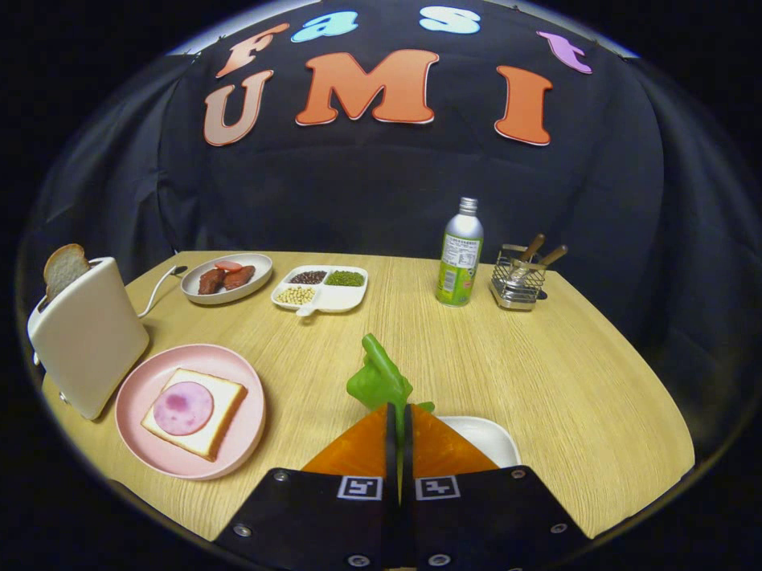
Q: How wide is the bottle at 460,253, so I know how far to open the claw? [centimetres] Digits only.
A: 6.5
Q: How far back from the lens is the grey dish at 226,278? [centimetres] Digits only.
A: 47.1
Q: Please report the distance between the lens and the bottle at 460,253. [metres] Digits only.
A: 0.415
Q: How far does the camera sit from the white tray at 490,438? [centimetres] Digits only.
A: 20.8
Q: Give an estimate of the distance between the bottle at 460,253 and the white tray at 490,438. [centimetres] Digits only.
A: 31.5
